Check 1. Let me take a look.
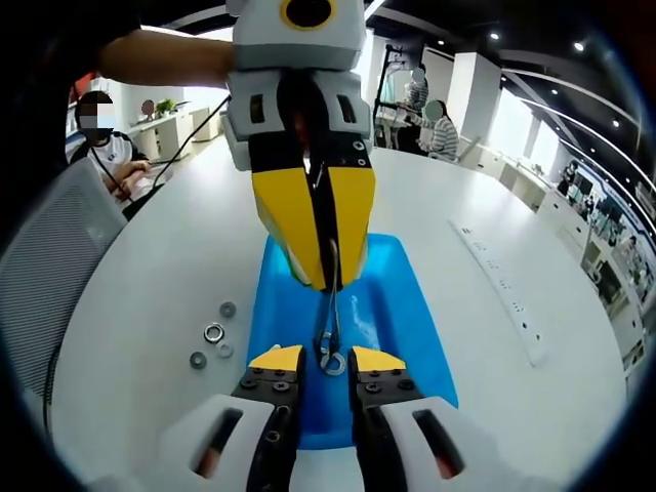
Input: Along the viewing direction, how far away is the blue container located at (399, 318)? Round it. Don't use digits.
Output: Seventeen centimetres.
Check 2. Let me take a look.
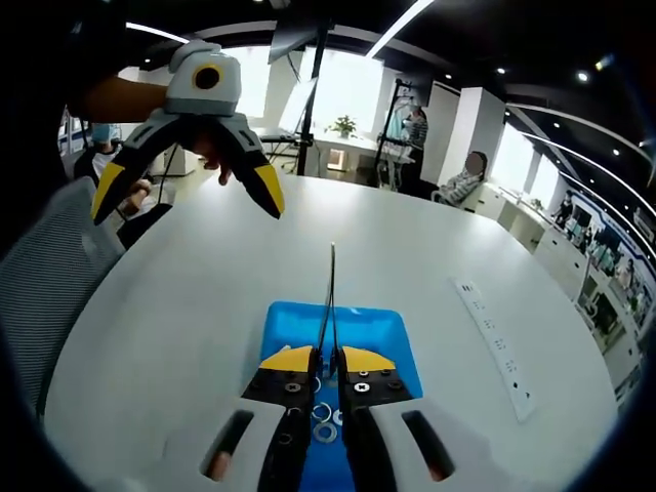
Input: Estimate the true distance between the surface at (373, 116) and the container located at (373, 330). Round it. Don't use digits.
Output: Four hundred five centimetres.
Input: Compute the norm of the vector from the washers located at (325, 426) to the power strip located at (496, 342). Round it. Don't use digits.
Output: Twenty-seven centimetres.
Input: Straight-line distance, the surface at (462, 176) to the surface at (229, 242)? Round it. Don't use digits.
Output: Two hundred five centimetres.
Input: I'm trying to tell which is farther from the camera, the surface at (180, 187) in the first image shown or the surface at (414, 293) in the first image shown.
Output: The surface at (180, 187) in the first image shown.
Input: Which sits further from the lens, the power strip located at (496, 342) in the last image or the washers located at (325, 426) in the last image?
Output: The power strip.
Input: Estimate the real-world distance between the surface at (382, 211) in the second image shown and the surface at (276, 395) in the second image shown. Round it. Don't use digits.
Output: Fifty-three centimetres.
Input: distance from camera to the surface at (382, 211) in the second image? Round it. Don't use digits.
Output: Fifty-four centimetres.
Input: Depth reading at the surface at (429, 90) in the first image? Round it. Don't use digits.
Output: Two hundred eighty-nine centimetres.
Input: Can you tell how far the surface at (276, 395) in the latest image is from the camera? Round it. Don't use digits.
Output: Six centimetres.
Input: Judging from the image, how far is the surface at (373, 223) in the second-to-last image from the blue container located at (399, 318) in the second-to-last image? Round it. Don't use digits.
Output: Seventeen centimetres.
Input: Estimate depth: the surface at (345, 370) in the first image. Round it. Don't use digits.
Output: Fifteen centimetres.
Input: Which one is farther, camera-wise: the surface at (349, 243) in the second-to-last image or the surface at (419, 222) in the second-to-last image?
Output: The surface at (419, 222) in the second-to-last image.
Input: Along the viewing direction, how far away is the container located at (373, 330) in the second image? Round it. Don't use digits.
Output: Twenty centimetres.
